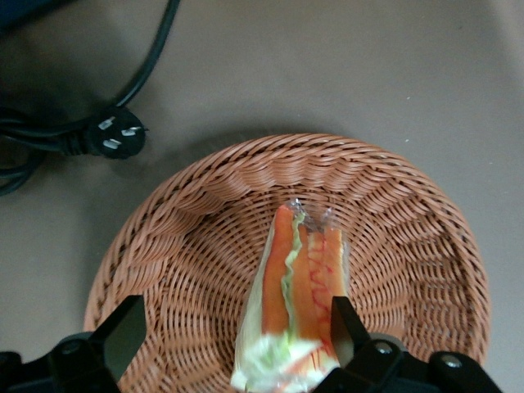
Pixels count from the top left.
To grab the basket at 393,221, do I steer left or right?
right

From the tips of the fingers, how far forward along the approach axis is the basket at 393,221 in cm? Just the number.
9.9

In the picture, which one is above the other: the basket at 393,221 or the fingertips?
the basket at 393,221

